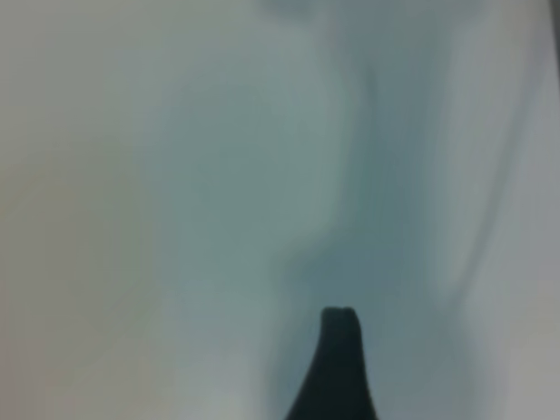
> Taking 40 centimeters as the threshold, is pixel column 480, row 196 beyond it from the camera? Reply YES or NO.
NO
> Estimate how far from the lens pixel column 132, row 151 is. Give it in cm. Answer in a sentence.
Along the camera's viewing axis, pixel column 132, row 151 is 24.4 centimeters out.
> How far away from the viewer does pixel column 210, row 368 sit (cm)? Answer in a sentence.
The distance between the lens and pixel column 210, row 368 is 25.0 centimeters.
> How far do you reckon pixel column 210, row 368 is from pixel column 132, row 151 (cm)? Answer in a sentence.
The 3D distance between pixel column 210, row 368 and pixel column 132, row 151 comes to 12.2 centimeters.
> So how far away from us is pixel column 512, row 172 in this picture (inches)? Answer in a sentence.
The estimated depth of pixel column 512, row 172 from the camera is 9.6 inches.
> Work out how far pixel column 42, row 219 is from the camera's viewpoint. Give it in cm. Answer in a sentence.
Pixel column 42, row 219 is at a depth of 24.6 centimeters.
